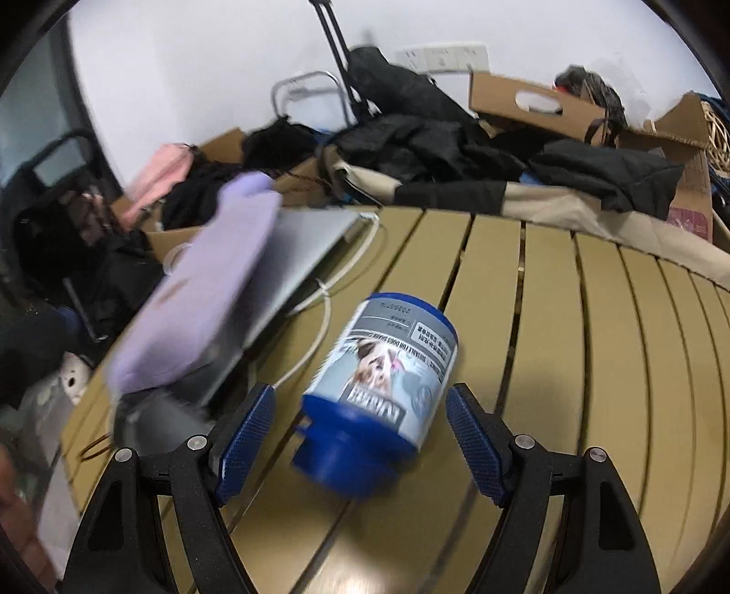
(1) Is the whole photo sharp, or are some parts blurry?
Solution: Some parts are blurry, especially the purple object on the left and the blue end of the container nearest the camera.
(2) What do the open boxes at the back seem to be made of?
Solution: They look like they're made of brown cardboard.
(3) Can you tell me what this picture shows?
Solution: A gripper's two blue-padded fingers are on either side of a blue-capped container with a dog on its label, lying on a slatted tan table with a laptop-like object and a clutter of bags and boxes around it.
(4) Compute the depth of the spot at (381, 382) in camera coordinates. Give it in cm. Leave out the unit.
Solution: 11.3
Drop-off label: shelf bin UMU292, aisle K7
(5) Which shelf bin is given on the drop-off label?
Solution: The label gives shelf bin UMU292.
